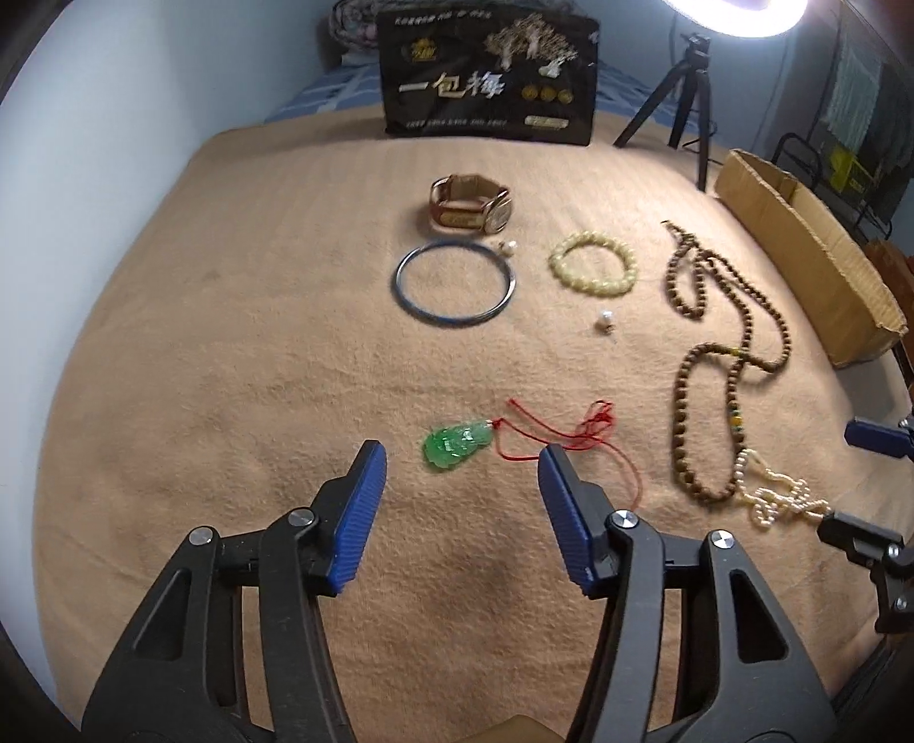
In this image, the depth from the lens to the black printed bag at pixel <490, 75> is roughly 0.282 metres.
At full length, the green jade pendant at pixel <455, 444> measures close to 0.031 metres.
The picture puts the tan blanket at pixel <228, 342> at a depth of 0.178 metres.
